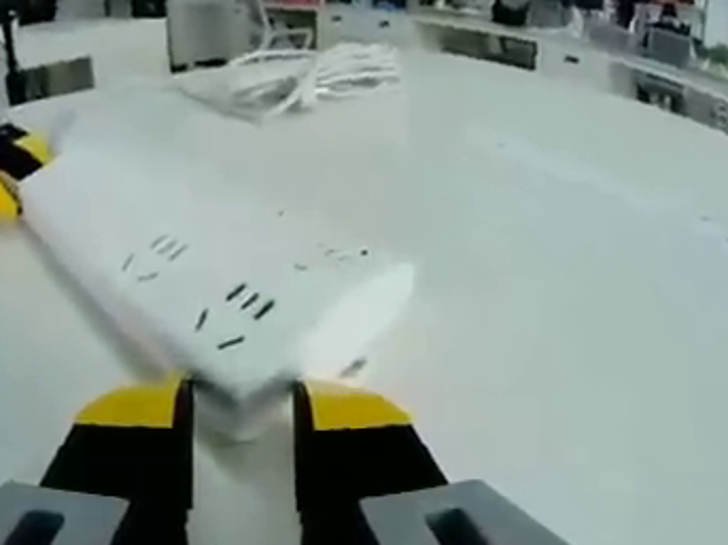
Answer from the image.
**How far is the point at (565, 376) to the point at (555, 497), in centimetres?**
Approximately 5.4 centimetres.

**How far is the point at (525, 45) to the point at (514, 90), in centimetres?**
Approximately 185.4 centimetres.

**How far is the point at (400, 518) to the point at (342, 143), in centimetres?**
Approximately 32.2 centimetres.

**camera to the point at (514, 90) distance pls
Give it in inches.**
Approximately 25.3 inches.

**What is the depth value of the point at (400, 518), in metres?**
Approximately 0.067 metres.

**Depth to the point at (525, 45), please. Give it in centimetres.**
Approximately 212.2 centimetres.

